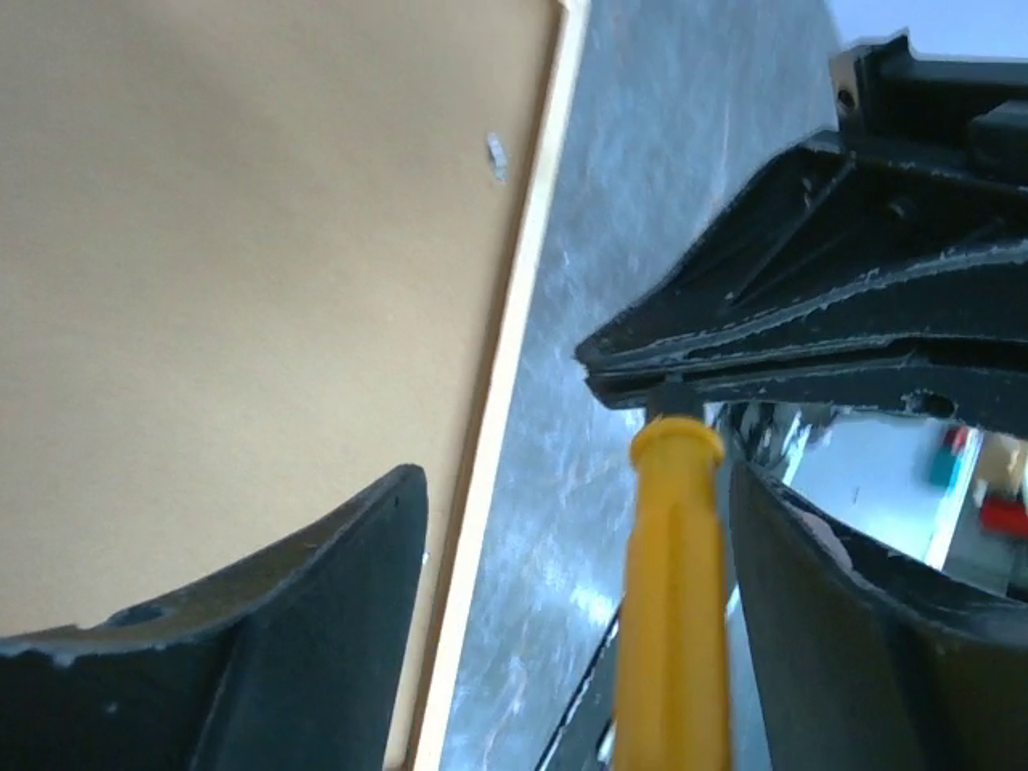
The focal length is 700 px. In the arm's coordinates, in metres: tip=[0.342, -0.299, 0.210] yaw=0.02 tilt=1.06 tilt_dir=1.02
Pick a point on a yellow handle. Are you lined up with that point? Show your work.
Yellow handle: at (672, 612)
Where the gripper would land if lowered straight down: (575, 474)
Gap right in the picture ≈ -0.016 m, after correcting for the viewing angle (in raw pixels, the point is right of the landing spot)
Gap up in the picture ≈ -0.016 m
Picture right, in the arm's axes = (cos(yaw), sin(yaw)) = (cos(0.02), sin(0.02)) = (1.000, 0.020)
Picture up, in the arm's axes = (-sin(yaw), cos(yaw)) = (-0.020, 1.000)
Move = gap right × picture right + gap up × picture up = -0.016 × (1.000, 0.020) + (-0.016) × (-0.020, 1.000) = (-0.016, -0.016) m
Goal = tip + move = (0.342, -0.299) + (-0.016, -0.016) = (0.326, -0.315) m
Distance to move = √((-0.016)² + (-0.016)²) = 0.023 m
Lined up (within 0.02 m)? 0.023 ≥ 0.02, so no
